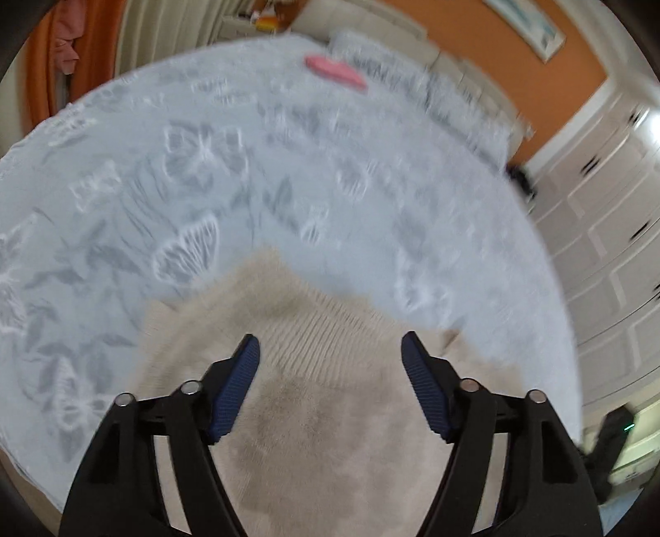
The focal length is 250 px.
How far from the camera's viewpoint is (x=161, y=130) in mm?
251

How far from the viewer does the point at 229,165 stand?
0.28 m

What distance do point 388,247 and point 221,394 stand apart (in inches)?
11.72

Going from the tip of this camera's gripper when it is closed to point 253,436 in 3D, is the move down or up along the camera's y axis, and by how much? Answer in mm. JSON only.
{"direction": "down", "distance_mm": 81}

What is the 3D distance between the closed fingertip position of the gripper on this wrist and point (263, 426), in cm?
9.0

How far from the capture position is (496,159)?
1.19 metres

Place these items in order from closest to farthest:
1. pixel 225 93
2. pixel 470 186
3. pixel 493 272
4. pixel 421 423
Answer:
pixel 421 423, pixel 225 93, pixel 493 272, pixel 470 186

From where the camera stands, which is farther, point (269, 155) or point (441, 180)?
point (441, 180)

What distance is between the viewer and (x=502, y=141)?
3.903 feet

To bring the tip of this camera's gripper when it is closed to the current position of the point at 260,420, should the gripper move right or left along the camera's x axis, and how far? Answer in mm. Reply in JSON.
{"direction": "left", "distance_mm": 48}

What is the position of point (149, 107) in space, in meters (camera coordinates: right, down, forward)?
(-0.279, -0.250, 0.260)

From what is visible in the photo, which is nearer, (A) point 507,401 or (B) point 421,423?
(A) point 507,401

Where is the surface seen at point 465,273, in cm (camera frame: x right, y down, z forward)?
(24.0, 0.8, 40.5)

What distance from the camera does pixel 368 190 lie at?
1.264 feet

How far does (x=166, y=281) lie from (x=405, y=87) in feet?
4.58

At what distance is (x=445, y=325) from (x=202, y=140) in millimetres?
410

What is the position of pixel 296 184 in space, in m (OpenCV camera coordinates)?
(-0.042, -0.109, 0.313)

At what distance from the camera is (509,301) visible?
453 millimetres

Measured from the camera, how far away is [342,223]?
1.035 ft

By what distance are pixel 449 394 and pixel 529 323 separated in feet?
1.99

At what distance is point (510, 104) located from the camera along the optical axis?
1.26m

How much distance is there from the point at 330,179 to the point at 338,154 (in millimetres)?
86

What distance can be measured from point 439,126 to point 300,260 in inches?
47.03

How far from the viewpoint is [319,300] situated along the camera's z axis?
0.733 ft

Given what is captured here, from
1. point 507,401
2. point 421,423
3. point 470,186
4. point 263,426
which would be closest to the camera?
point 507,401

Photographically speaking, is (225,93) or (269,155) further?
(225,93)

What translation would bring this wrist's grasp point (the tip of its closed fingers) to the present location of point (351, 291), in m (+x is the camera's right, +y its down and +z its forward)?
(0.023, -0.011, 0.137)
